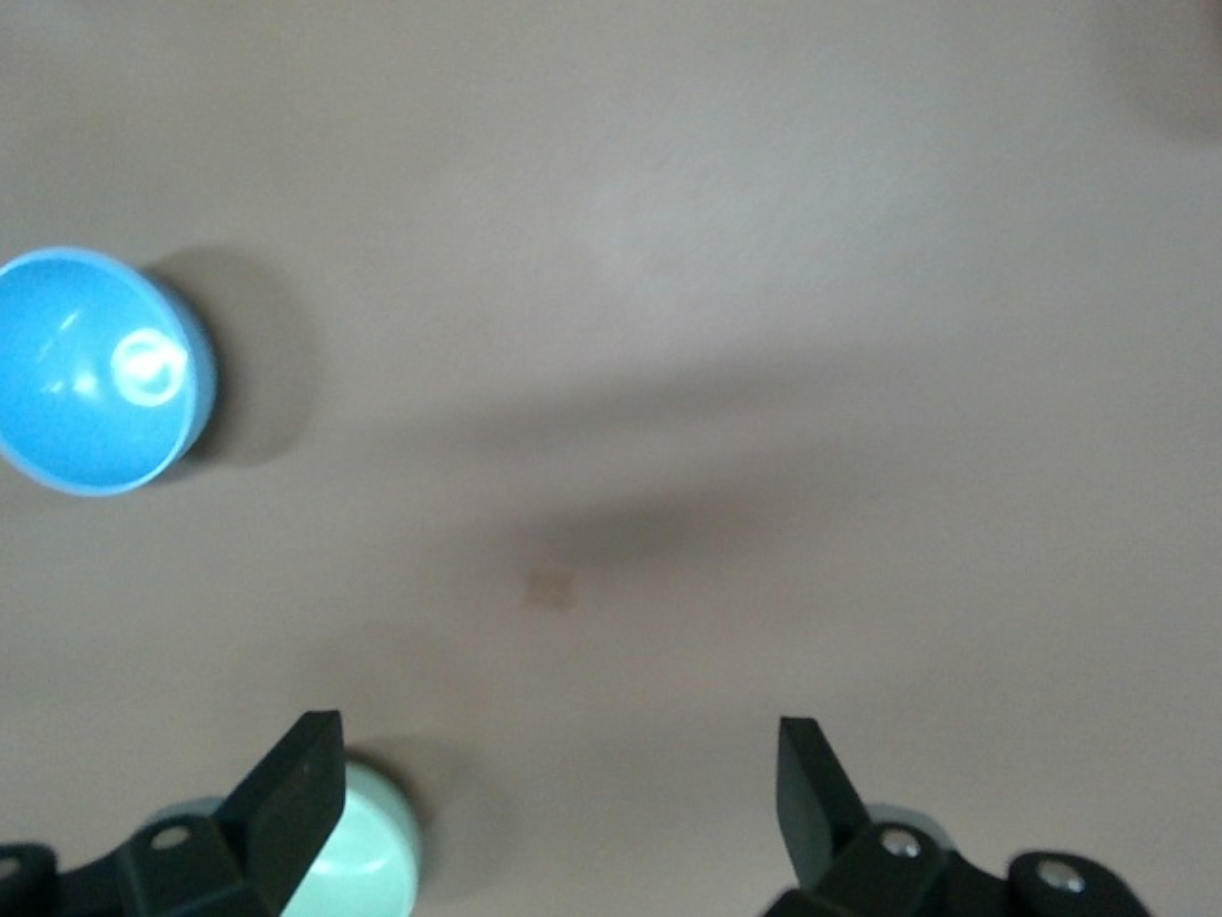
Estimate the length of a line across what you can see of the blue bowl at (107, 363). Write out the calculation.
Actual span ≈ 13.1 cm
Opposite edges: (107, 256), (107, 493)
Span in the image = 493 − 256 = 237 px
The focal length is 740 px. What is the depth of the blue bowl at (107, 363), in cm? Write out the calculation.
Distance = focal length × actual span ÷ span in the image = 740 × 13.1 ÷ 237 = 40.9 cm
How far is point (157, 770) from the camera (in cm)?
52.2
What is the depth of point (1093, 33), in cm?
37.8
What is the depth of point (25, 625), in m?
0.506
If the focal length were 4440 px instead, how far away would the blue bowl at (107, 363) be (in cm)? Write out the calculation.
Distance = focal length × actual span ÷ span in the image = 4440 × 13.1 ÷ 237 = 245.4 cm
